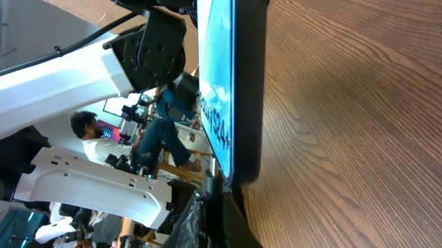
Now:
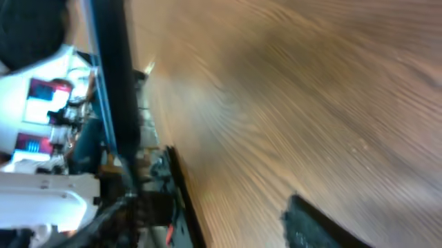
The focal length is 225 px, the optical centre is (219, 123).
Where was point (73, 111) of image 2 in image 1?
[142, 108]
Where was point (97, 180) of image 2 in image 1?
[170, 187]
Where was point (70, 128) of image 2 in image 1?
[137, 123]
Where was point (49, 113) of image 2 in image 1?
[124, 107]
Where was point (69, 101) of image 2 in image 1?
[140, 99]
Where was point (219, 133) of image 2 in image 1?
[289, 162]
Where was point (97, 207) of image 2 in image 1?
[168, 211]
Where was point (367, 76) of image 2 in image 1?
out of view
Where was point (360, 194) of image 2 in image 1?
out of view
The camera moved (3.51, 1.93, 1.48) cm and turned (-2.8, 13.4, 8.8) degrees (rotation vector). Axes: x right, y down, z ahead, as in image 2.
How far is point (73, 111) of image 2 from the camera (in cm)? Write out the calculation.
Same point in image 1: (142, 108)
Lens distortion: small
Without the rotation = (142, 108) rotated by (2.8, -13.4, -8.8) degrees = (74, 112)
Disparity in x = 74 - 73 = 1 px, too small to triangulate
Depth by eye ≈ 309.2 cm
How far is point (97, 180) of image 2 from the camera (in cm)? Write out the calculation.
Same point in image 1: (170, 187)
Lens distortion: small
Without the rotation = (170, 187) rotated by (2.8, -13.4, -8.8) degrees = (123, 191)
Disparity in x = 123 - 97 = 26 px
Pixels from centre = 123 - 219 = -96 px
Depth = (focal length * move right - pixels from centre * move ahead) / disparity = (225 * 3.51 - (-96) * 1.48) / 26 = (789.75 - (-142.08)) / 26 = 931.83 / 26 = 35.8 cm
